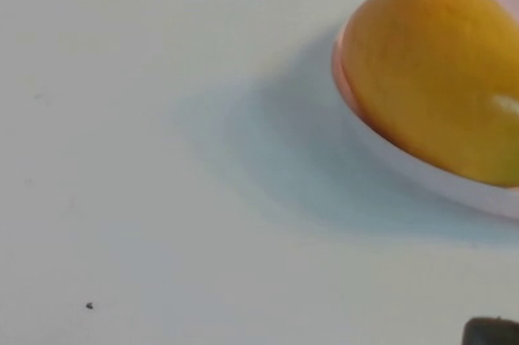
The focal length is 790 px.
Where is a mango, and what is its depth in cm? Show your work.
Location: (450, 79)
Endpoints: (405, 149), (518, 24)
Size in pixels = sqrt((518 - 405)**2 + (149 - 24)**2) = 169 px
Physical size ~ 6.1 cm
Distance = focal length * physical size / size in pixels = 790 * 6.1 / 169 = 28.5 cm
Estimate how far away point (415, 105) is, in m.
0.296
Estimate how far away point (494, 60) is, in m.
0.281
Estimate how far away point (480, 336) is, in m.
0.105
